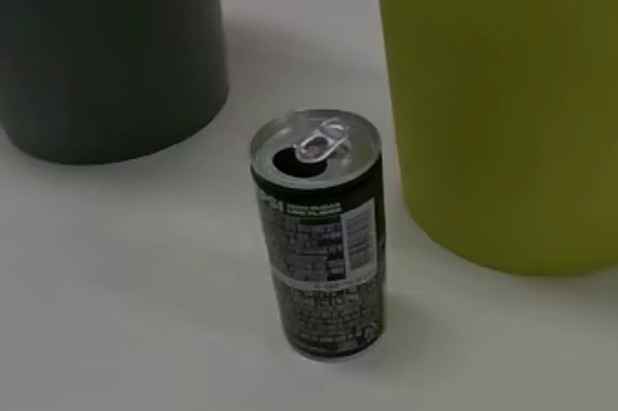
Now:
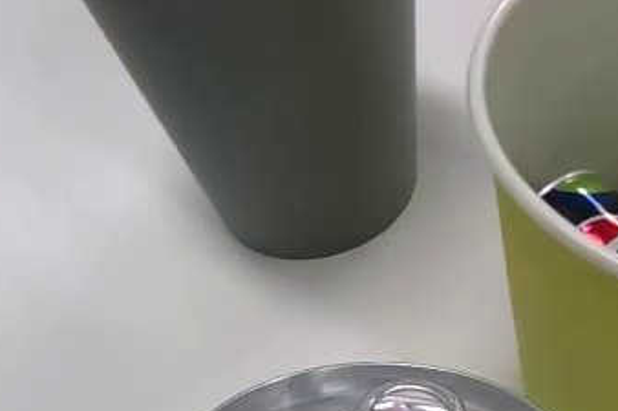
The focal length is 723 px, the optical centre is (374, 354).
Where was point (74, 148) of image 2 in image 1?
out of view
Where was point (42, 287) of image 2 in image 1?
out of view
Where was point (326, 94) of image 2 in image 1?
out of view
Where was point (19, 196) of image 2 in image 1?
out of view
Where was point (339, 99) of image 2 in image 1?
out of view
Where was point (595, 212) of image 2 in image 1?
out of view
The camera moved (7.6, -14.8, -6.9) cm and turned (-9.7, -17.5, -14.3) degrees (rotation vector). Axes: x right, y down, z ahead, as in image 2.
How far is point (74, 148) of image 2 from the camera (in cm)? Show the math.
Same point in image 1: out of view, so can't triangulate
Depth by eye ~ 60.9 cm
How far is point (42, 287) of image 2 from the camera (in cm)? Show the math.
Same point in image 1: out of view, so can't triangulate
Depth by eye ~ 52.7 cm
